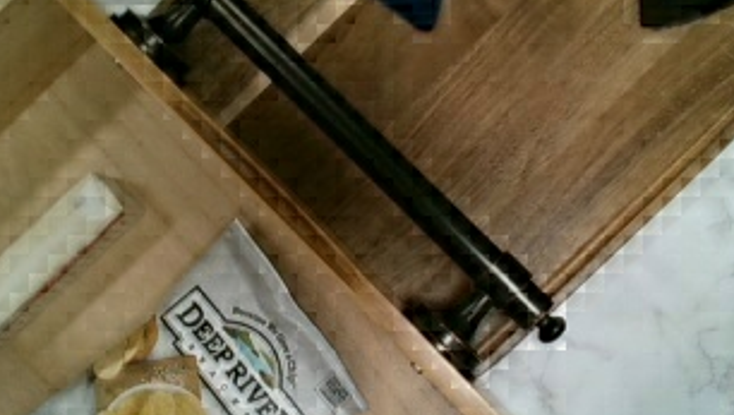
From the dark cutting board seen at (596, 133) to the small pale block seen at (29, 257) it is 13.2 inches.
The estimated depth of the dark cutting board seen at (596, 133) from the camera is 17.6 inches.
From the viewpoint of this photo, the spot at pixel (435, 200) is 15.1 inches away.
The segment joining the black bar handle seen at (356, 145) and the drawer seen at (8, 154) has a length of 8.9 inches.
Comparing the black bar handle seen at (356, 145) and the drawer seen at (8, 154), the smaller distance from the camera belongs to the black bar handle.
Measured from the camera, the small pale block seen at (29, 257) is 16.6 inches away.
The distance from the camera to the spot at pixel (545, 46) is 17.9 inches.
